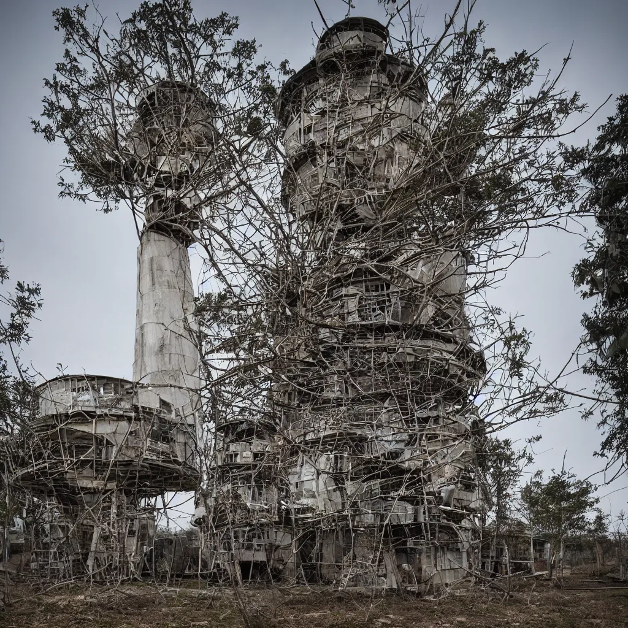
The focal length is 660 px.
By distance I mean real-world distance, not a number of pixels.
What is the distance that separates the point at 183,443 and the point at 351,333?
6.85 meters

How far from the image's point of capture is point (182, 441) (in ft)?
66.4

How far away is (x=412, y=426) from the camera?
1330cm

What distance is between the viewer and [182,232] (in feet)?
80.6

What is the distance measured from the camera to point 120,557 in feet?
54.5

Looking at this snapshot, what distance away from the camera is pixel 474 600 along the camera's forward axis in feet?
43.4

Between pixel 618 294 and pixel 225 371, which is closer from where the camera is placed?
pixel 225 371

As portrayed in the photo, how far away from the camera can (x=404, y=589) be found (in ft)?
47.3

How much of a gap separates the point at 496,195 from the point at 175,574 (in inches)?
592

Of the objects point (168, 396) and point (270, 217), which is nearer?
point (270, 217)

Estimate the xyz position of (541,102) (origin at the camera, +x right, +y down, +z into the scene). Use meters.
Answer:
(3.84, -3.58, 11.23)

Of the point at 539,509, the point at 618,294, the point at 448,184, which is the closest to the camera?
the point at 448,184

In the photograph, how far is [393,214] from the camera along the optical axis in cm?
1188

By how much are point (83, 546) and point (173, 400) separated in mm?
5312

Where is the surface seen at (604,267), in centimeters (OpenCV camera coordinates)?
(568, -92, 1298)

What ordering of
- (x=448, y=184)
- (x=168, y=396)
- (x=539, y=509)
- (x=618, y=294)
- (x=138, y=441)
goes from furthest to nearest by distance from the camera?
(x=539, y=509)
(x=168, y=396)
(x=138, y=441)
(x=618, y=294)
(x=448, y=184)

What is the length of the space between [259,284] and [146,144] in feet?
17.7

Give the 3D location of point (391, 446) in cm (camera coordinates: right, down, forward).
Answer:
(212, 361, 1814)

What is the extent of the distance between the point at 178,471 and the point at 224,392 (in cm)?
966

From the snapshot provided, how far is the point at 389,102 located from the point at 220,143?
322 cm

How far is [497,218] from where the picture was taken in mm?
11242

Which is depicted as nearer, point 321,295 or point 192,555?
point 321,295

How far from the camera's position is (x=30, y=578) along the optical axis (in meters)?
16.8
